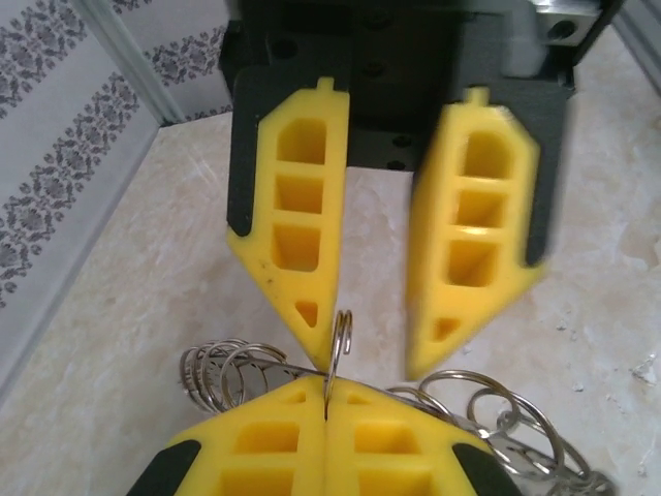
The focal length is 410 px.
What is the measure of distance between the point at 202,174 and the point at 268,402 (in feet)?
1.862

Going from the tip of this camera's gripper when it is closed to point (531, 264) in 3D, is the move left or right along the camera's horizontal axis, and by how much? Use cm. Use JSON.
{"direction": "right", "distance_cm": 4.5}

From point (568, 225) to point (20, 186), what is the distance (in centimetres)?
64.2

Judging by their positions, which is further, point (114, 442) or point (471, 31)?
point (114, 442)

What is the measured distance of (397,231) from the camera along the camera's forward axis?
0.416m

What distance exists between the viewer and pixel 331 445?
64 mm

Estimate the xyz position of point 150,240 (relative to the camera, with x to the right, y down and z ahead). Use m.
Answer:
(-0.232, -0.015, 0.542)

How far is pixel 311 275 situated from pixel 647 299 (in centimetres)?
32.4

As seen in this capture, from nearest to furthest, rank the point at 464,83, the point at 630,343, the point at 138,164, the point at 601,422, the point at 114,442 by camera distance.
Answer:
the point at 464,83 < the point at 601,422 < the point at 630,343 < the point at 114,442 < the point at 138,164

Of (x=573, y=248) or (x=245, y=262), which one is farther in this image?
(x=573, y=248)

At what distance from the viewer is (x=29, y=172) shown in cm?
54.1

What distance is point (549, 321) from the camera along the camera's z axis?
31.3 cm

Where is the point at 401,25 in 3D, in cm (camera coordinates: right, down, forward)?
(1.8, -5.3, 9.5)

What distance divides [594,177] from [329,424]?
0.415 m

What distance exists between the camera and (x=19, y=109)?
0.536 meters

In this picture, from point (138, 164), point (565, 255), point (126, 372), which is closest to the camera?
point (565, 255)

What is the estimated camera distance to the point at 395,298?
14.56 inches

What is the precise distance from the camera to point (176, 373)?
395 mm

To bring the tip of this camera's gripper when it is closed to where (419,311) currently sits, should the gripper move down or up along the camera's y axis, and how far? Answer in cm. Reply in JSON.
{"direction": "up", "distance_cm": 2.0}

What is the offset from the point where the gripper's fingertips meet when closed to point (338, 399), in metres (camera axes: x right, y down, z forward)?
(0.002, -0.005, -0.014)

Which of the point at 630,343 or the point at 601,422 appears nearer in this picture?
the point at 601,422

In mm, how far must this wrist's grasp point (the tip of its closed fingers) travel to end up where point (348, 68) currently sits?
77

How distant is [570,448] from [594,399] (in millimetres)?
43

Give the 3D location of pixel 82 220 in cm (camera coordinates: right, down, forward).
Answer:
(-36.3, -4.6, 60.6)

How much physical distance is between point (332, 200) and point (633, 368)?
11.63 inches

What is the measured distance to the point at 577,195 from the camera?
0.375 meters

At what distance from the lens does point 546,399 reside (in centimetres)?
28.1
